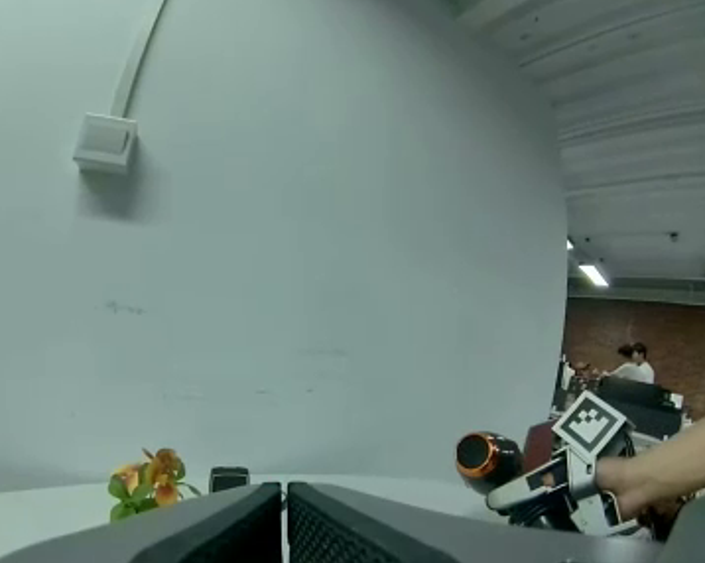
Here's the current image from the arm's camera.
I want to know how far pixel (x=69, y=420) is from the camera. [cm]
Maybe 31.0 cm.
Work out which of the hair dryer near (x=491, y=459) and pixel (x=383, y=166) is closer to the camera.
The hair dryer near (x=491, y=459) sits closer.
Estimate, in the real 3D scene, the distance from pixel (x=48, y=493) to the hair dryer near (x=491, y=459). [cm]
Straight line: 67.9 cm.
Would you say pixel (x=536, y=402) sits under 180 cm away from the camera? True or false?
True
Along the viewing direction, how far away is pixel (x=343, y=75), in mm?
I'd estimate 701 mm.
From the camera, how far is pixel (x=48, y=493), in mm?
It's 239 mm away.
